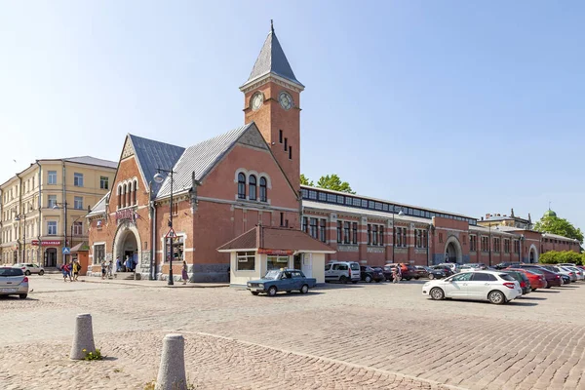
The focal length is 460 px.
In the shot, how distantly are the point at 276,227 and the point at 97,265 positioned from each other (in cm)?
2314

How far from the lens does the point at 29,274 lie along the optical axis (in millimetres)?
51688

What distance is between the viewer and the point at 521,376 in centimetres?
782

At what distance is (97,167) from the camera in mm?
65562

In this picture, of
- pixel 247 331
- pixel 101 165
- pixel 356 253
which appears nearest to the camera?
pixel 247 331

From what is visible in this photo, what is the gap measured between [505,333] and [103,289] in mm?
23835

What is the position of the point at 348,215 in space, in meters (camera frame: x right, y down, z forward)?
(6.43, 2.41, 52.44)

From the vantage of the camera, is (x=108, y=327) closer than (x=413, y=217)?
Yes

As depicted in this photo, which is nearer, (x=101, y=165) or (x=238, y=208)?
(x=238, y=208)

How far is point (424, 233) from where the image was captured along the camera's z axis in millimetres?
65125

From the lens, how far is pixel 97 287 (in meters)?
30.2

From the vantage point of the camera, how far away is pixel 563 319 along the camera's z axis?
15469 mm

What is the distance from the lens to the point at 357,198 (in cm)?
6394

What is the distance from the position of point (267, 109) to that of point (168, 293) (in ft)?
77.9

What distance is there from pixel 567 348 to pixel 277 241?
881 inches

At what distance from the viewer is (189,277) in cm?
3409

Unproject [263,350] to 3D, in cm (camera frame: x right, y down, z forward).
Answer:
(-59, 320, 941)

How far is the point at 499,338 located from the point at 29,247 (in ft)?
222

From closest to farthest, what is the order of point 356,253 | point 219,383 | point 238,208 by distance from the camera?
point 219,383, point 238,208, point 356,253

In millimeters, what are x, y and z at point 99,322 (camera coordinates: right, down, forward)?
(-5754, 3802, 13656)

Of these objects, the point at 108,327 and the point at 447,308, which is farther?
the point at 447,308

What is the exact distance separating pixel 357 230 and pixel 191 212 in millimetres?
24997

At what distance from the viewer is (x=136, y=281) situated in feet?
119
